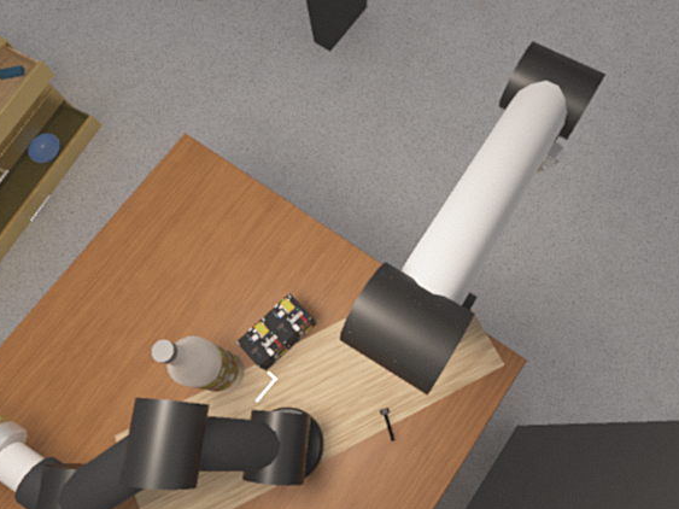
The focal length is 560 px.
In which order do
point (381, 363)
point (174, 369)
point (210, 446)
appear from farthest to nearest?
1. point (174, 369)
2. point (210, 446)
3. point (381, 363)

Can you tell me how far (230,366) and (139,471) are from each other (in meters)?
0.287

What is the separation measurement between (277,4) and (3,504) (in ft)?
6.878

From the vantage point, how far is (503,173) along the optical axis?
1.973ft

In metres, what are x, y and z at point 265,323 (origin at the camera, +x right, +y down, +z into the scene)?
(-0.130, 0.123, 1.005)

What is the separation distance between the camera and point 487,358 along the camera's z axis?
1023 millimetres

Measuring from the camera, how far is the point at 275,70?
91.53 inches

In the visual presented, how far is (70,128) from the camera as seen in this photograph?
231.3 cm

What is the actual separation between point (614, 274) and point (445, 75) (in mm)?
997

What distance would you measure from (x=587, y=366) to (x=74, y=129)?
84.55 inches

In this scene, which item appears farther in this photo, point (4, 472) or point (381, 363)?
point (4, 472)

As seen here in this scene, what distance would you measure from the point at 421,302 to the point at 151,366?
28.65 inches

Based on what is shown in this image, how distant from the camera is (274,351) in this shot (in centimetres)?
98.9

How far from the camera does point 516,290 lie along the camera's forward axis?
1974 millimetres

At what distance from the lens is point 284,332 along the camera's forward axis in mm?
998

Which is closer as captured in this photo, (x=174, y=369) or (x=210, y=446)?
(x=210, y=446)

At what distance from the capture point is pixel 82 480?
0.777 meters

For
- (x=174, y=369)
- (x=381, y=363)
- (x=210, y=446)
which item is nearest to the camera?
(x=381, y=363)

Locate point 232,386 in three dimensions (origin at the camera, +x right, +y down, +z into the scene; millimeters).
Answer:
(-192, 237, 1016)

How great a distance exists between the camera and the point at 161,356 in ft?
2.519

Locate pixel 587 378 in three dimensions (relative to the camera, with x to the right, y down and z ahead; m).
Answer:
(0.827, 0.412, 1.867)

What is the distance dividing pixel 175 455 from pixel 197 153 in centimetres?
68.5

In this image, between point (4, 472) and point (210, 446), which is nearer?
point (210, 446)
